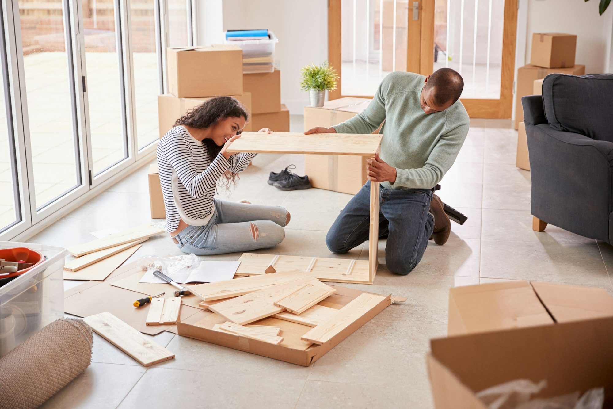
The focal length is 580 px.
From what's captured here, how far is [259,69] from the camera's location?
16.3ft

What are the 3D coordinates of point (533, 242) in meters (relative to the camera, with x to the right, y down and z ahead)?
(1.23, 0.20, 3.13)

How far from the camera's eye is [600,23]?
19.4 ft

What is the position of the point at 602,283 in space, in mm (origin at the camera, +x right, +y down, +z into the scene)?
(1338, 356, 2627)

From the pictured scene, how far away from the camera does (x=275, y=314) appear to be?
226 cm

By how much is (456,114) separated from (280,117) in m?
2.74

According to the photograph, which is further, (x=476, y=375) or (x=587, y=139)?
(x=587, y=139)

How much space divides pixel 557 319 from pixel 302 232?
2334mm

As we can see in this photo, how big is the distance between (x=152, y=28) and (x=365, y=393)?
4.11 metres

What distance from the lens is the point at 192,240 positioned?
2928 millimetres

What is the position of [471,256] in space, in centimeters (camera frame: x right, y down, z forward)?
(84, 27, 296)

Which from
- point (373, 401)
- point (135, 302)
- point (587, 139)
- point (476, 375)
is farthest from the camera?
point (587, 139)

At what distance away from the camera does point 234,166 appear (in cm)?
295

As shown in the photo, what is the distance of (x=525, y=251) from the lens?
3002mm

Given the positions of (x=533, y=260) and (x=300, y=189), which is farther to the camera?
(x=300, y=189)

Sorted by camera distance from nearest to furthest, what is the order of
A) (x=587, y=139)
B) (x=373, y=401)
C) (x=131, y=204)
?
(x=373, y=401) < (x=587, y=139) < (x=131, y=204)

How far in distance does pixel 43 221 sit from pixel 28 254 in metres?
1.37

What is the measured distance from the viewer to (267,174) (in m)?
4.49

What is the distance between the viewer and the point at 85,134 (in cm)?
383

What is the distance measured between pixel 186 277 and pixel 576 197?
1956mm

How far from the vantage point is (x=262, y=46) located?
4910 mm

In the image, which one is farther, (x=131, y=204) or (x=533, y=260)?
(x=131, y=204)

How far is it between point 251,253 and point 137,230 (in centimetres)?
73
